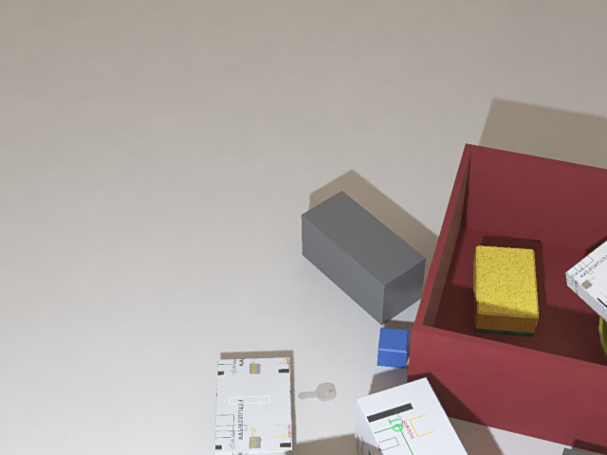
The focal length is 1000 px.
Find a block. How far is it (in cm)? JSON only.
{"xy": [362, 257], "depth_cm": 102.2}
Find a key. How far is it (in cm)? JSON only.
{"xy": [321, 392], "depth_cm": 98.0}
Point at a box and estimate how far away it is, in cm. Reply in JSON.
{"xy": [253, 407], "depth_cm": 94.2}
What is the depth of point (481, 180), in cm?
107.8
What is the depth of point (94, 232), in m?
1.140
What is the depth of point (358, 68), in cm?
134.8
